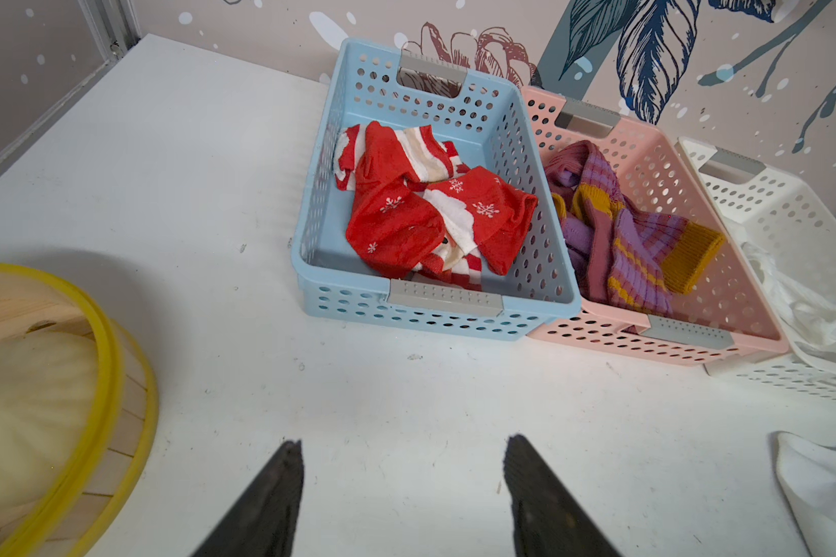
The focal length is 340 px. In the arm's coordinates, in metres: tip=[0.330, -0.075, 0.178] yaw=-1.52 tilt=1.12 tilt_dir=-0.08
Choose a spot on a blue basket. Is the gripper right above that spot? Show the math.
Blue basket: pixel (481, 119)
Spot straight below the gripper: (335, 494)
Gap right in the image ≈ 0.142 m
Gap up in the image ≈ 0.378 m
Image right, in the arm's axes = (cos(yaw), sin(yaw)) = (cos(-1.52), sin(-1.52)) = (0.051, -0.999)
Image up, in the arm's axes = (-sin(yaw), cos(yaw)) = (0.999, 0.051)
Move = gap right × image right + gap up × image up = 0.142 × (0.051, -0.999) + 0.378 × (0.999, 0.051) = (0.385, -0.123) m
Goal = tip + move = (0.330, -0.075) + (0.385, -0.123) = (0.715, -0.198) m
Length of the move = √(0.385² + (-0.123)²) = 0.404 m
Lined up (within 0.02 m)? 0.404 ≥ 0.02, so no
